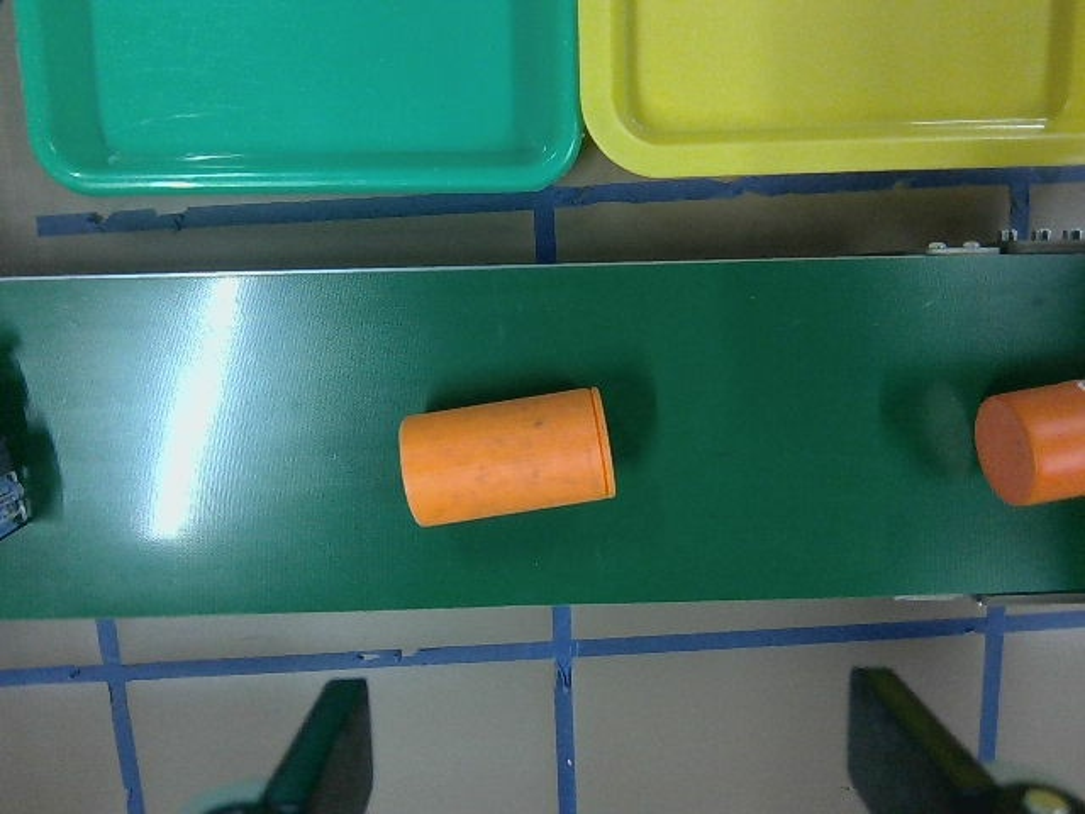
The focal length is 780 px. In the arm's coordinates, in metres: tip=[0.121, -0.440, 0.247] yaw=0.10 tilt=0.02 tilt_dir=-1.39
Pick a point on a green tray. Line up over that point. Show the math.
Green tray: at (197, 94)
Where the gripper would land: (577, 510)
Error right in the picture ≈ -0.175 m
Error up in the picture ≈ 0.184 m
Picture right, in the arm's axes = (cos(yaw), sin(yaw)) = (cos(0.10), sin(0.10)) = (0.995, 0.100)
Picture up, in the arm's axes = (-sin(yaw), cos(yaw)) = (-0.100, 0.995)
Move = error right · picture right + error up · picture up = -0.175 · (0.995, 0.100) + 0.184 · (-0.100, 0.995) = (-0.193, 0.166) m
New position = tip + move = (0.121, -0.440) + (-0.193, 0.166) = (-0.072, -0.274) m
Distance to move = √((-0.193)² + 0.166²) = 0.255 m
Already lined up (within 0.02 m)? 0.255 ≥ 0.02, so no
